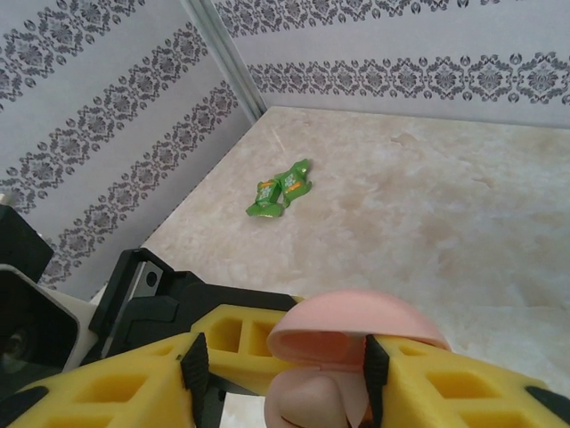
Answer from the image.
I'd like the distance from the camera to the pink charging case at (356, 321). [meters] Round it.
0.09 m
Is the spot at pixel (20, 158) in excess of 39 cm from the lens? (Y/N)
Y
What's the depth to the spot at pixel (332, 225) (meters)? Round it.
0.52 m
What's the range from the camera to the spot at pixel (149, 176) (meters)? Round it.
0.72 m
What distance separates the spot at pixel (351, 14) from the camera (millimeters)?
525 mm
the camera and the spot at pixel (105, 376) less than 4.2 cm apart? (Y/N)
N
